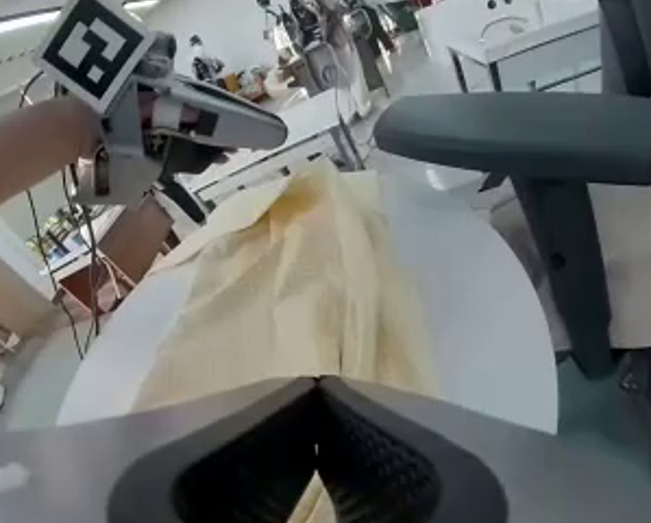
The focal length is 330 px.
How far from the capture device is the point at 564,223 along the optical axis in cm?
23.8

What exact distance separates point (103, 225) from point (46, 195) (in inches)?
119.18

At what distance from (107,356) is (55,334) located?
8.907ft

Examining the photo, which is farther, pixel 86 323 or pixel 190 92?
pixel 86 323

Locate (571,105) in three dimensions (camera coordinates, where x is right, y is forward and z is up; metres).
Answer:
(0.174, 0.183, 0.104)

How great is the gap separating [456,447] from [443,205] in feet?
0.832

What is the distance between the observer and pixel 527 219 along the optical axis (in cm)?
27.2

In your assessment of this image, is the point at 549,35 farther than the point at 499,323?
Yes

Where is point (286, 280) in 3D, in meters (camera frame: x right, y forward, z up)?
(-0.034, 0.288, -0.016)

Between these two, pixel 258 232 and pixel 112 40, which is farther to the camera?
pixel 258 232

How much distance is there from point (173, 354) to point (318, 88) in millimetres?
3234

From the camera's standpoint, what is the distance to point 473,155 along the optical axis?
21.6 cm

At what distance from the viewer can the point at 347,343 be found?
222mm

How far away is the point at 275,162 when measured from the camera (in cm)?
125.8

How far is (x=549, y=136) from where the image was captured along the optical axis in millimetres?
181

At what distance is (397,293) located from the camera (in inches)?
9.31

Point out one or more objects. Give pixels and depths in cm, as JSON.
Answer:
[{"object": "pants", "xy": [301, 284], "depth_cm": 27.8}]

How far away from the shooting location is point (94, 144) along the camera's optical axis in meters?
0.207
